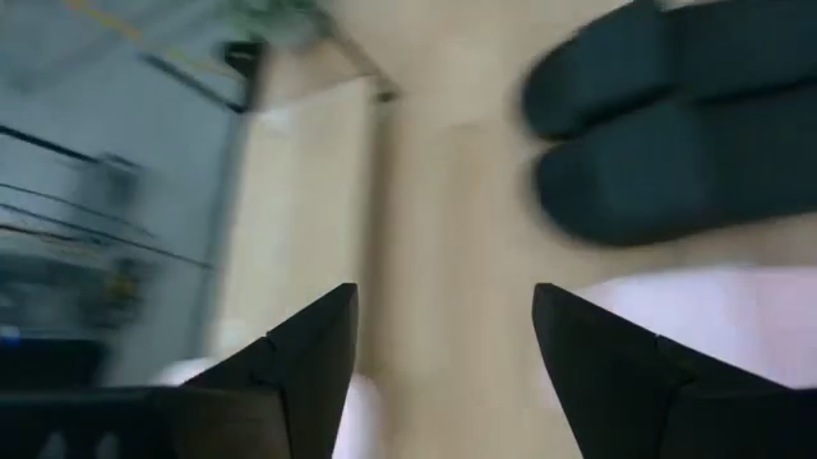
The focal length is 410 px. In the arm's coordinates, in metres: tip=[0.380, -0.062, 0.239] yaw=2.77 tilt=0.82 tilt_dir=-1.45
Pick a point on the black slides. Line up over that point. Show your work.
Black slides: at (675, 128)
Spot straight below the gripper: (573, 356)
Error right in the image: about 0.093 m
Error up in the image: about 0.145 m
Image right, in the arm's axes = (cos(yaw), sin(yaw)) = (cos(2.77), sin(2.77)) = (-0.932, 0.363)
Image up, in the arm's axes = (-sin(yaw), cos(yaw)) = (-0.363, -0.932)
Move = error right * image right + error up * image up = 0.093 * (-0.932, 0.363) + 0.145 * (-0.363, -0.932) = (-0.139, -0.101) m
Target = tip + move = (0.380, -0.062) + (-0.139, -0.101) = (0.241, -0.163) m
Length of the move = sqrt((-0.139)^2 + (-0.101)^2) = 0.172 m
Lined up already (within 0.02 m)? 0.172 >= 0.02, so no
